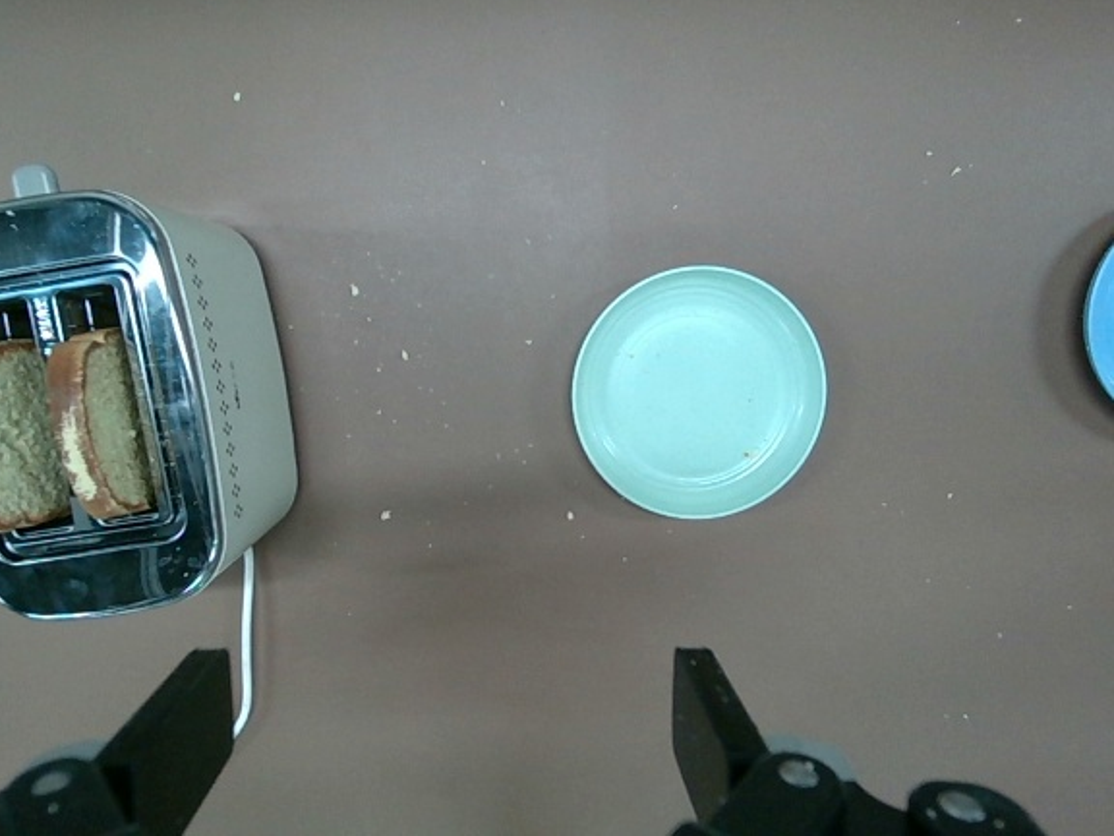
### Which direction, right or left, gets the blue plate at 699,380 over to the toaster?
Left

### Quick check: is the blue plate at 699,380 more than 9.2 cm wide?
Yep

